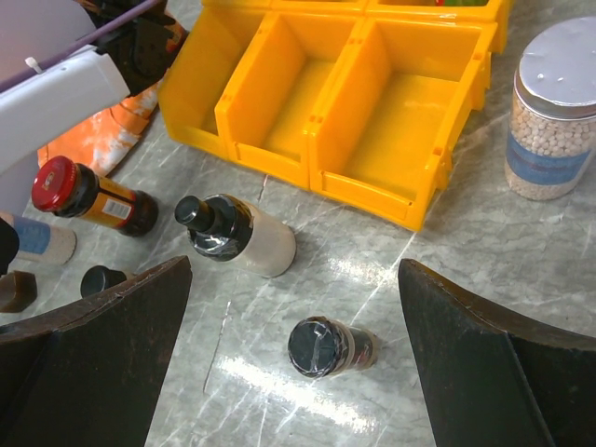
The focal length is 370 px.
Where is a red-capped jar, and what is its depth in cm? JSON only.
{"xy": [67, 190], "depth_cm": 39.9}
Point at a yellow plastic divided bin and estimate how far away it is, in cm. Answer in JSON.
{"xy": [386, 129], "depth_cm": 39.8}
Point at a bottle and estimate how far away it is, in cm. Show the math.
Location: (230, 232)
Edge pixels: (223, 260), (246, 203)
Span in the image = √((246 - 223)² + (260 - 203)²) = 61 px
Actual span ≈ 5.4 cm
Depth = focal length · actual span / span in the image = 370 · 5.4 / 61 = 32.8 cm
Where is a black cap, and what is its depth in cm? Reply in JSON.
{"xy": [100, 278], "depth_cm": 36.7}
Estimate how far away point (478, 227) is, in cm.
33.3
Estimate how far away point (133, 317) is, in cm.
10.3
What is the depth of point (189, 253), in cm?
46.8
